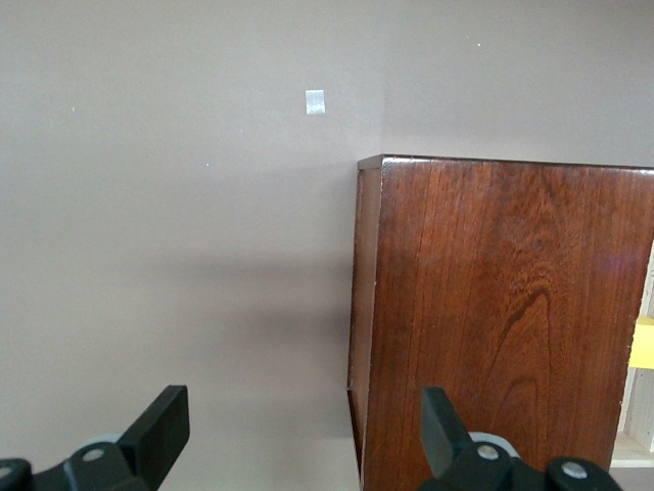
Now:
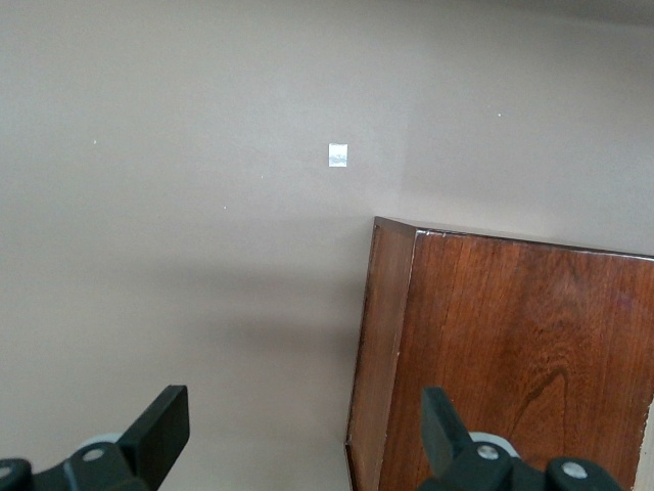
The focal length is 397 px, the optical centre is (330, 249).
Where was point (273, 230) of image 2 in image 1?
[257, 184]
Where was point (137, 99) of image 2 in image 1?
[109, 62]
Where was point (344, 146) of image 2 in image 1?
[321, 92]
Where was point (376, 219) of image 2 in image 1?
[358, 163]
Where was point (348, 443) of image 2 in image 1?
[350, 388]
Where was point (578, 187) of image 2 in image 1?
[568, 115]
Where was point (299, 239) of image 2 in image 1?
[284, 191]
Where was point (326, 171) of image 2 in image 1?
[304, 119]
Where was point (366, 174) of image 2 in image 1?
[345, 119]
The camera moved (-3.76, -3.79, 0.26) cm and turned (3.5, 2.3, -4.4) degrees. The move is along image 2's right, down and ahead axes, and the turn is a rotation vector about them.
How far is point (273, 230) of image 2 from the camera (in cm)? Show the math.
In image 1: (257, 184)
Lens distortion: small
Corrected for the turn = (257, 184) rotated by (-3.5, -2.3, 4.4) degrees = (245, 202)
Parallax in x = 245 − 273 = -28 px
Pixels from centre = 245 − 330 = -85 px
Depth = (focal length × move right − pixels from centre × move ahead) / parallax = (397 × (-3.76) − (-85) × 0.26) / (-28) = (-1492.72 − (-22.1)) / (-28) = -1470.62 / (-28) = 52.5 cm
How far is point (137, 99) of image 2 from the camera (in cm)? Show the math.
In image 1: (109, 62)
Lens distortion: small
Corrected for the turn = (109, 62) rotated by (-3.5, -2.3, 4.4) degrees = (108, 70)
Parallax in x = 108 − 137 = -29 px
Pixels from centre = 108 − 330 = -222 px
Depth = (focal length × move right − pixels from centre × move ahead) / parallax = (397 × (-3.76) − (-222) × 0.26) / (-29) = (-1492.72 − (-57.72)) / (-29) = -1435 / (-29) = 49.5 cm
